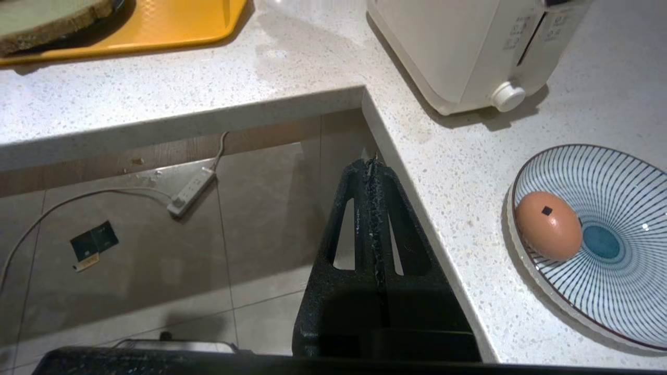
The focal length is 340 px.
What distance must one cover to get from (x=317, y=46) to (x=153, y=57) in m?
0.194

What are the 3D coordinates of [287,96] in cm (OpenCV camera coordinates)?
(-5.4, -10.0, 37.0)

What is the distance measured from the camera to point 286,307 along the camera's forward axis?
1032mm

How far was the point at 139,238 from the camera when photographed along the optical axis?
1.127 meters

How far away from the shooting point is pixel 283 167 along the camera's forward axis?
131.6 centimetres

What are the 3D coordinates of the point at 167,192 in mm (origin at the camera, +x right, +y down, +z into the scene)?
(-621, 15, 1230)

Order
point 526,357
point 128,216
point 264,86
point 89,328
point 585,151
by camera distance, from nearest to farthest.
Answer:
point 526,357 → point 585,151 → point 264,86 → point 89,328 → point 128,216

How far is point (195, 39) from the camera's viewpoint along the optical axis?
0.396 m

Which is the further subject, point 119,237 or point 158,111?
point 119,237

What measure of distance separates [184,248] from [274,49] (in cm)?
90.3

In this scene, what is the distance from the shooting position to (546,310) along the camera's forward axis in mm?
263

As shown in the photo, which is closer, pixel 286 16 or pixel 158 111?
pixel 158 111

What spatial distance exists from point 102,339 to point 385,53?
1086 millimetres

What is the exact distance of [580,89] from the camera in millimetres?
408

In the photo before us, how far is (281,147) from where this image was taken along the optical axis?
1.373 metres

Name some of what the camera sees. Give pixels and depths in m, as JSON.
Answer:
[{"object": "egg", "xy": [547, 224], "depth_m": 0.255}, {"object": "striped dish", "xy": [615, 208], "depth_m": 0.306}]

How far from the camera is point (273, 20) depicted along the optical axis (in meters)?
0.445

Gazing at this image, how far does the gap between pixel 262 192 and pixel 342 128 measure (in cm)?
74.3
